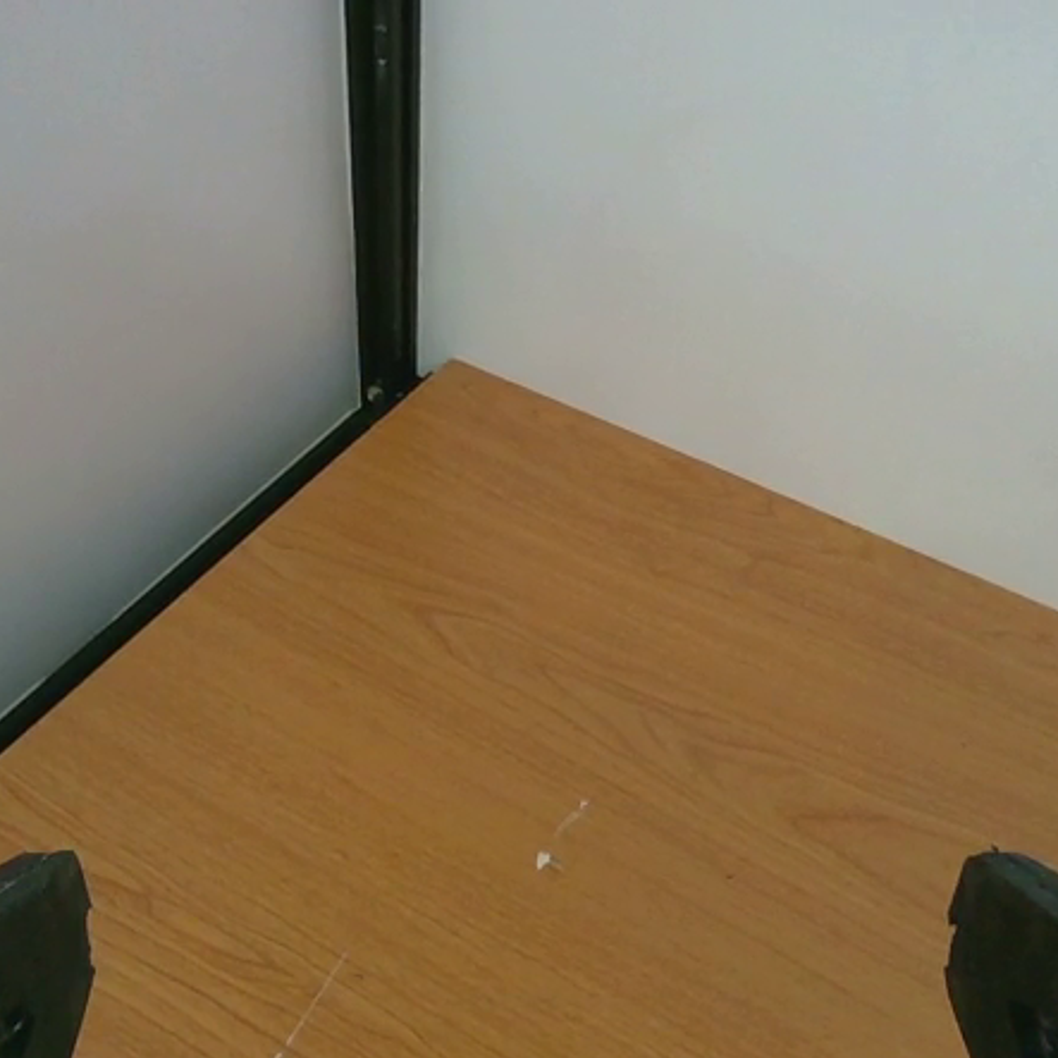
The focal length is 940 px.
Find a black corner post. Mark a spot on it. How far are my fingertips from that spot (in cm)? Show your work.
Where the fingertips would meet: at (521, 914), depth ≈ 9.5 cm
Black corner post: at (376, 268), depth ≈ 58.7 cm
Ahead = object depth - fingertip depth = 58.7 - 9.5 = 49.2 cm
Right of the fingertips ≈ -8.7 cm
Down from the fingertips ≈ -22.9 cm
Total distance = √(ahead² + right² + down²) = √(49.2² + (-8.7)² + (-22.9)²) = 55.0 cm
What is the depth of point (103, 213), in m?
0.41
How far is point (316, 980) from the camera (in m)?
0.35
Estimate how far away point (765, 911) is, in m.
0.38
